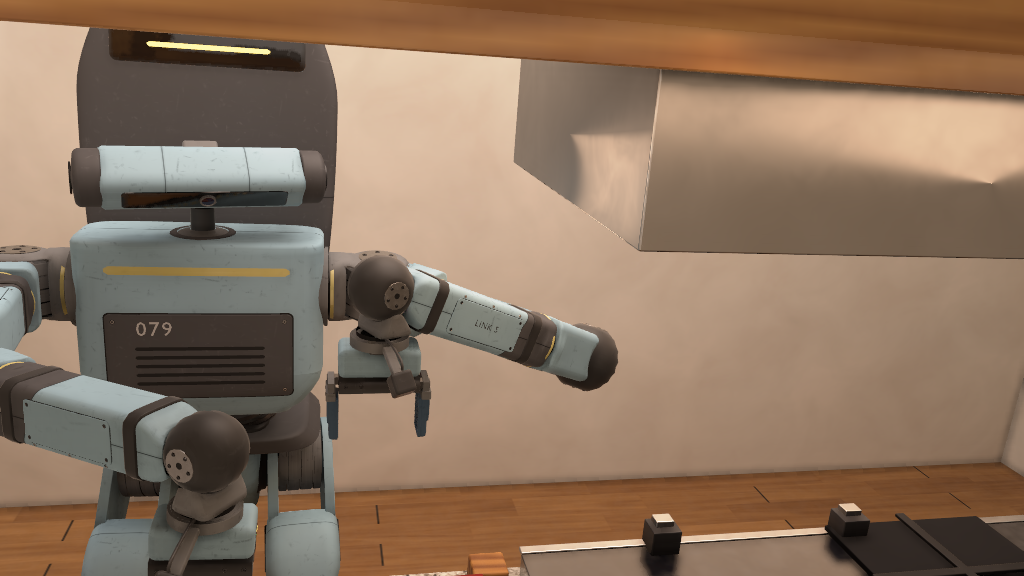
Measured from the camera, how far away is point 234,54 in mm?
1412

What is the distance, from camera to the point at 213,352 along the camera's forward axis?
4.397ft

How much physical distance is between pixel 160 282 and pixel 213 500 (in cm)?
62.3

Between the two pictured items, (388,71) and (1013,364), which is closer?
(388,71)

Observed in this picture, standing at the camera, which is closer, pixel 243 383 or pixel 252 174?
pixel 252 174

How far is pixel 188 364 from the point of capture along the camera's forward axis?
133.7 cm

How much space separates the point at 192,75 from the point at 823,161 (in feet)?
3.824

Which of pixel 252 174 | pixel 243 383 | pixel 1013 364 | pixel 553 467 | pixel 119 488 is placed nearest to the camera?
pixel 252 174

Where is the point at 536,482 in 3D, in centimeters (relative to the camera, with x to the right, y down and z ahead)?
(9.5, 75.6, 319.5)

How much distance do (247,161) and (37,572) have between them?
1.893m

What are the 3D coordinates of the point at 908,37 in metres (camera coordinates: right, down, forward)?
(0.261, -0.165, 0.540)

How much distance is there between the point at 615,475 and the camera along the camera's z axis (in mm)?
3263

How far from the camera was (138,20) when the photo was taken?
0.442 metres

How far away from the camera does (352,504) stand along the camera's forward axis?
295.9 cm

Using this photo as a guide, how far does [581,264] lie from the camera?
2965 millimetres

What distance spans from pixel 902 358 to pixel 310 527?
270.6 centimetres

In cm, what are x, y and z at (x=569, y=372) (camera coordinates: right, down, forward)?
(8.1, 11.9, 115.8)

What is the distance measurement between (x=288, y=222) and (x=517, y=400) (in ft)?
5.683

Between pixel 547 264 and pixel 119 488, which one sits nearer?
pixel 119 488

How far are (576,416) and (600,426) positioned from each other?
0.111 m

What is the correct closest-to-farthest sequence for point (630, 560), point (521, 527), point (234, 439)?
point (234, 439) → point (630, 560) → point (521, 527)

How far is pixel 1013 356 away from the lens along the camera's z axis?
3512 mm

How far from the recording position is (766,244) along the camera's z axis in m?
0.574
